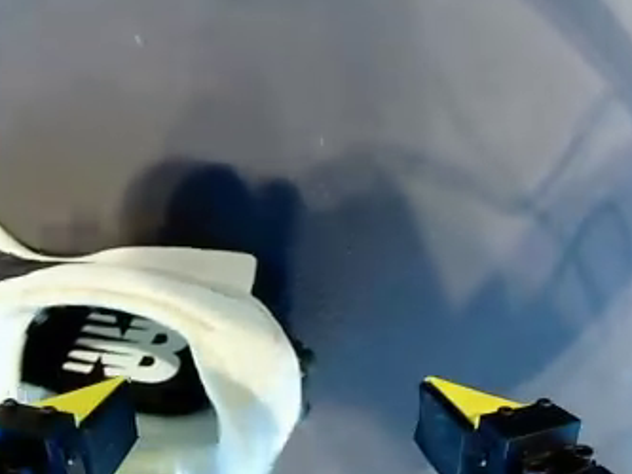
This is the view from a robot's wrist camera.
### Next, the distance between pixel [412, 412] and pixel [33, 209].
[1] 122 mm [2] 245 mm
2

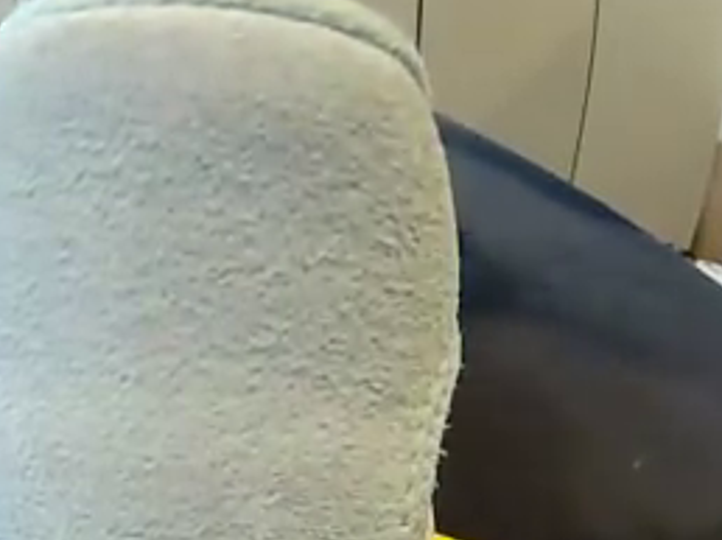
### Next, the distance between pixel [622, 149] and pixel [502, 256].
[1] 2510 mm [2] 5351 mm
1

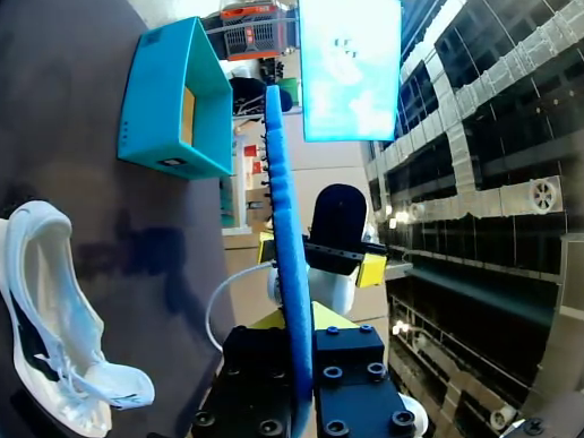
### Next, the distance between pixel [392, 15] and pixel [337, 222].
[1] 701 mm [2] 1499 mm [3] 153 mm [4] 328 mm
2

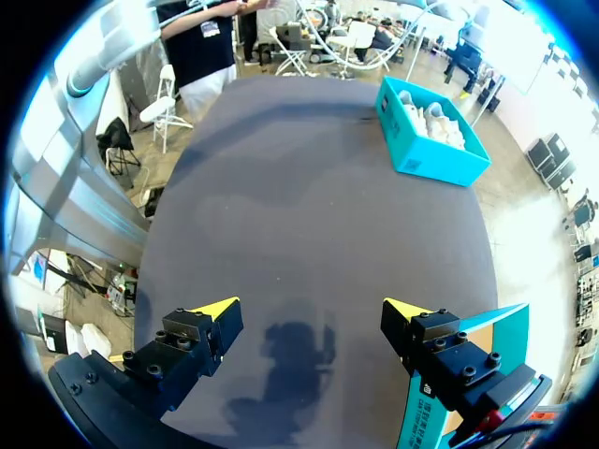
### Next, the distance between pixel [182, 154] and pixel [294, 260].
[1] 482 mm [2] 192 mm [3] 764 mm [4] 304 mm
1

